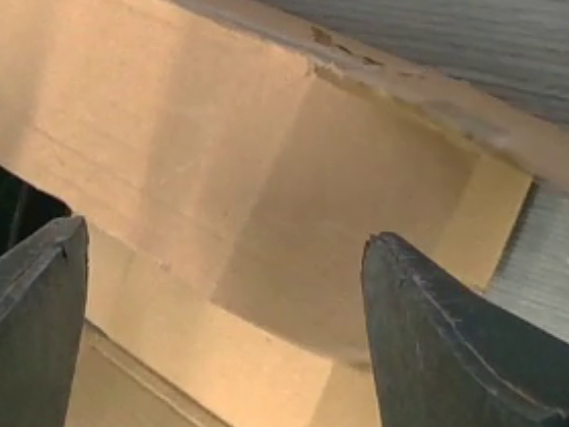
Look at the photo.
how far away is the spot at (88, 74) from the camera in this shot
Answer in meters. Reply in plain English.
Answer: The spot at (88, 74) appears at a camera distance of 0.200 meters.
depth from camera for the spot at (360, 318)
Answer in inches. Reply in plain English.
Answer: The distance from the camera to the spot at (360, 318) is 7.5 inches.
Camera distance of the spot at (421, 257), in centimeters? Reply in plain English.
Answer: The camera is separated from the spot at (421, 257) by 12.6 centimeters.
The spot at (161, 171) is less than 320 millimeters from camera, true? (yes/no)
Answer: Yes
